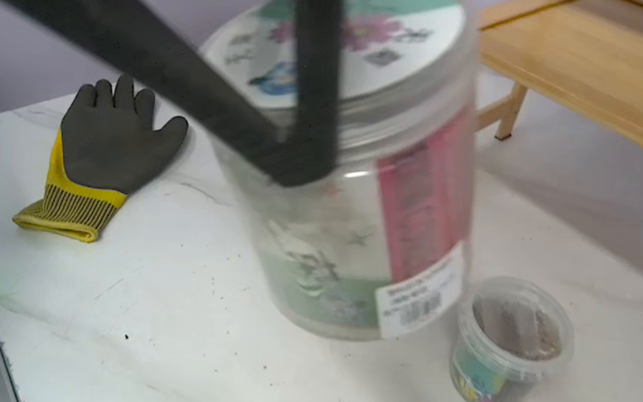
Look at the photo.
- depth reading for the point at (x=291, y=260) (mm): 150
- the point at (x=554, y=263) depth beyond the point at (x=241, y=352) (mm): 98
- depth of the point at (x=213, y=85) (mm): 101
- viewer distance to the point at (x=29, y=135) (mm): 526
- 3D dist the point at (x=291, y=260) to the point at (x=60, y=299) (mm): 302
